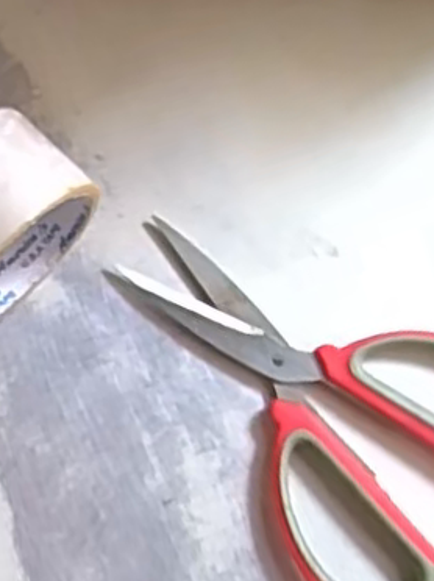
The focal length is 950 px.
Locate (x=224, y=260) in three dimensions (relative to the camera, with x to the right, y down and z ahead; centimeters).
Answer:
(0.3, -1.4, 42.6)

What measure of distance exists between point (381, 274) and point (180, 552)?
0.473ft

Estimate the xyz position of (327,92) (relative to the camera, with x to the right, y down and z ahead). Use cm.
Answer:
(5.2, -9.3, 44.2)

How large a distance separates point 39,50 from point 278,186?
0.130m

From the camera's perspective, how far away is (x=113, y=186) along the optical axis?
426 mm

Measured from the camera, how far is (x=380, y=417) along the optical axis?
410 mm

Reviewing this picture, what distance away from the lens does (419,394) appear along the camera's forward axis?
1.362ft

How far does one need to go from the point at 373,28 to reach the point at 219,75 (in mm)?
78

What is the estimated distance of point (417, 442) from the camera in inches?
16.20

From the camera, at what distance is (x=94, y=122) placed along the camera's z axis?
16.95 inches

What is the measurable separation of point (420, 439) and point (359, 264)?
0.250ft

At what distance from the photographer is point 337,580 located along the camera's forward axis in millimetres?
399

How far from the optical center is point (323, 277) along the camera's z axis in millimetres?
426

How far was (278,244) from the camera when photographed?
428 mm

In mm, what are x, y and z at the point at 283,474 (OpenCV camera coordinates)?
(26, 72, 402)

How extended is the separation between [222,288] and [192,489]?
0.084m

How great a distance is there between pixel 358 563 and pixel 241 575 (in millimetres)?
47

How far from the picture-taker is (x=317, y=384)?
41.1 cm
